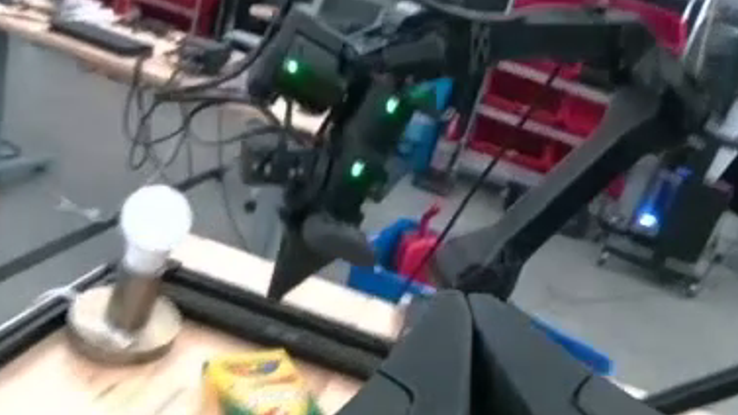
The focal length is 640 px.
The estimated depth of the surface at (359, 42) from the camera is 1.7 ft.
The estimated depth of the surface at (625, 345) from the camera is 9.2 ft.
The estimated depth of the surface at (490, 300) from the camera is 0.3 ft.
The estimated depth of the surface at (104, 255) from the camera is 7.9 ft.
